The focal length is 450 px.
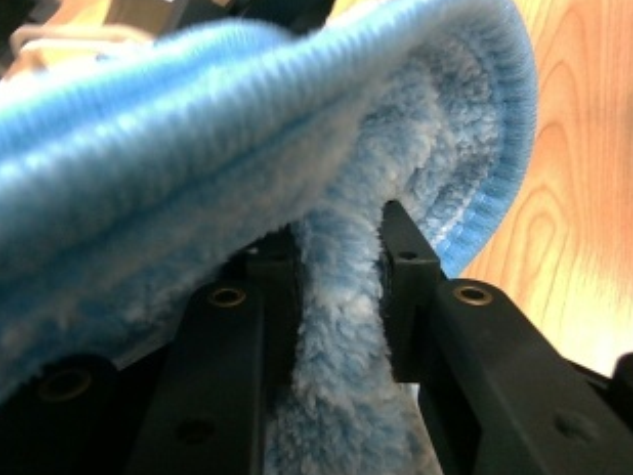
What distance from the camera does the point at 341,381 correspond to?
82 mm

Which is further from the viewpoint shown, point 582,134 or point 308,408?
point 582,134

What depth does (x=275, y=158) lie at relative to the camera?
0.08m

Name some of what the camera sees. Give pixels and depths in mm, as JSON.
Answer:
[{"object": "blue microfibre cloth", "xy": [166, 168], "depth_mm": 65}]

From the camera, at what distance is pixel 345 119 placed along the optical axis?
0.09 m

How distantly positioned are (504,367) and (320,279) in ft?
0.12

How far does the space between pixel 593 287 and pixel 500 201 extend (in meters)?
0.08

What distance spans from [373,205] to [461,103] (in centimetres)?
3.4

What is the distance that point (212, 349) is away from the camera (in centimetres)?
6.4

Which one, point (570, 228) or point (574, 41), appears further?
point (574, 41)

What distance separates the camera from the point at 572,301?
0.578 ft

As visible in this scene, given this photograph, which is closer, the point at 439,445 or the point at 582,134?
the point at 439,445

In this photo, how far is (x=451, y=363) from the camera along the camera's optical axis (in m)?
0.07

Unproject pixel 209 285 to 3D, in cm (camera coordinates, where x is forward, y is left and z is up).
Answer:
(8.0, 1.9, -0.9)

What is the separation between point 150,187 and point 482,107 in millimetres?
82

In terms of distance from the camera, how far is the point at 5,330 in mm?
59

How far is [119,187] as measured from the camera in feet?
0.20

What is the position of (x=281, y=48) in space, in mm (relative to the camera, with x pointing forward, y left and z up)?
(72, 6, 31)
